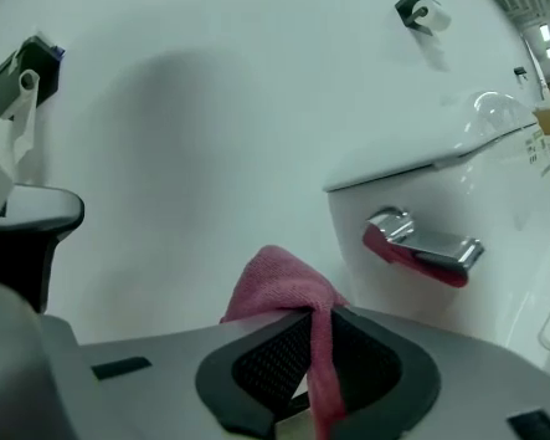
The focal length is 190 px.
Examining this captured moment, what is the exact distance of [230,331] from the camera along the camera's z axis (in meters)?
0.080

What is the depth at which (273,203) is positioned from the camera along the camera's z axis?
0.352 m

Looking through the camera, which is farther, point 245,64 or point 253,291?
point 245,64

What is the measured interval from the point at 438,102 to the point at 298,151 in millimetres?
522

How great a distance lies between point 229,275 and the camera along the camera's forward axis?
0.354 m

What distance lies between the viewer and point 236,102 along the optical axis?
31.7cm

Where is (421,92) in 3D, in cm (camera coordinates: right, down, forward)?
(40.7, -38.2, 37.3)

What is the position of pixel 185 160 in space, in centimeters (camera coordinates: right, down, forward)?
(-15.8, -9.9, 31.8)

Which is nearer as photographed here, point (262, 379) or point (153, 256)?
point (262, 379)

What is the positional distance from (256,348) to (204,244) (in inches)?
11.81

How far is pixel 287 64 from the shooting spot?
1.044 feet

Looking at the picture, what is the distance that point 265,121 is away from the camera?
0.329 metres

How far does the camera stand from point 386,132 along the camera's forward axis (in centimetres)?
36.9

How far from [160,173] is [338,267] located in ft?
1.279

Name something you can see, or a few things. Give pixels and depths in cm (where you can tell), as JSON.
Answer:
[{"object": "chrome flush lever", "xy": [422, 247]}, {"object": "pink cloth", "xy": [281, 281], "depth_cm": 10.9}]

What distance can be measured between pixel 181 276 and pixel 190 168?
0.192 meters

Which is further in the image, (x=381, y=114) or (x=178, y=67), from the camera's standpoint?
(x=381, y=114)

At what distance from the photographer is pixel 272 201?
0.351m
